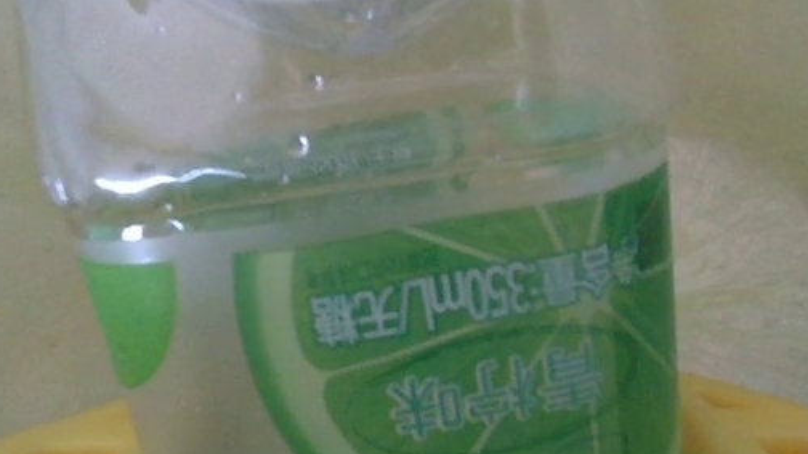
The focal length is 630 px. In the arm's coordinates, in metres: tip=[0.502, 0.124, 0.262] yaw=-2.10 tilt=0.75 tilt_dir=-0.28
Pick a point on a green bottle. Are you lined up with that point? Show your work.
Green bottle: at (396, 308)
Where the gripper would land if lowered vertically: (435, 403)
Offset right in the picture ~ 0.007 m (measured parallel to the ground, though from here the point appears left of the landing spot)
Offset up in the picture ~ 0.012 m
Picture right, in the arm's axes = (cos(yaw), sin(yaw)) = (cos(-2.10), sin(-2.10)) = (-0.505, -0.863)
Picture up, in the arm's axes = (-sin(yaw), cos(yaw)) = (0.863, -0.505)
Move = offset right * picture right + offset up * picture up = 0.007 * (-0.505, -0.863) + 0.012 * (0.863, -0.505) = (0.007, -0.012) m
Goal = tip + move = (0.502, 0.124) + (0.007, -0.012) = (0.509, 0.112) m
Length of the move = sqrt(0.007**2 + (-0.012)**2) = 0.014 m
Lined up (within 0.02 m)? 0.014 < 0.02, so yes
